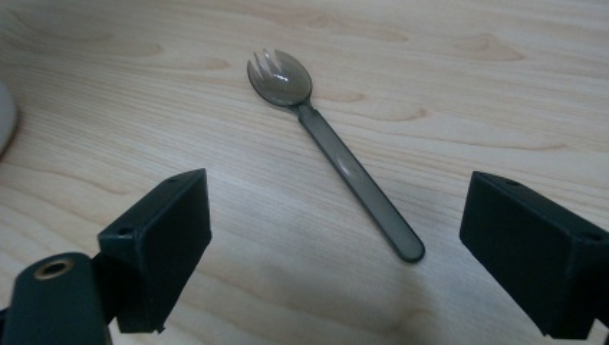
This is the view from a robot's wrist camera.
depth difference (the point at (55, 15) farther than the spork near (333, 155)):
83 millimeters
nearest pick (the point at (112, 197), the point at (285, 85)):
the point at (112, 197)
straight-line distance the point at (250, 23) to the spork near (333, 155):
124 millimeters
